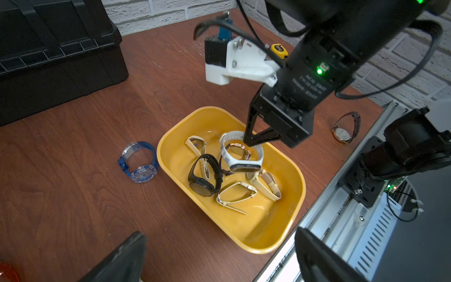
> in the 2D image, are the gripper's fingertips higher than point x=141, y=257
yes
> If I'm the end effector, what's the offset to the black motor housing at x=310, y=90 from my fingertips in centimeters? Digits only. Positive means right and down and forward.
(9.1, -6.1, 10.8)
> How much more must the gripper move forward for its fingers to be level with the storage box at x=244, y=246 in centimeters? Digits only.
6.8
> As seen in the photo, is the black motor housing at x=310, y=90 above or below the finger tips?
above
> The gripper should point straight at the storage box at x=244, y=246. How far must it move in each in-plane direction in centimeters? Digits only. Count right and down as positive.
(2.9, 12.2)
